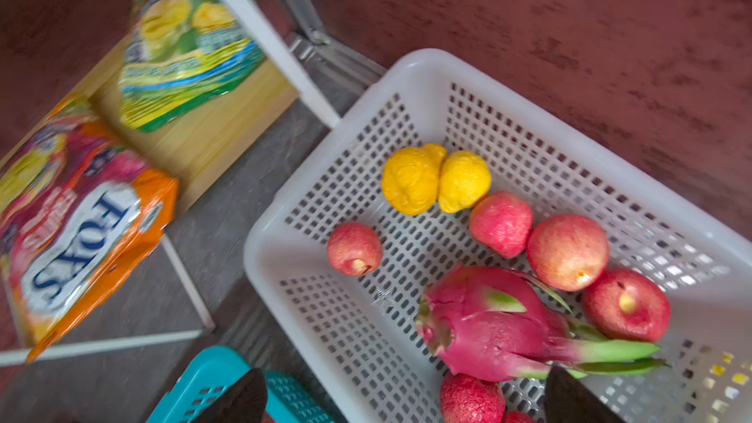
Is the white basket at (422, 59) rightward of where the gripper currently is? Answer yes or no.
Yes.
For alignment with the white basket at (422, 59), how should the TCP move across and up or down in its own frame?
To center the white basket at (422, 59) on the tool axis, the gripper moves 2.3 cm right and 9.6 cm up.
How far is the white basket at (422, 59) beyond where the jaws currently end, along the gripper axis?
Measured along the approach axis, the fingertips are short of the white basket at (422, 59) by 24.1 cm.
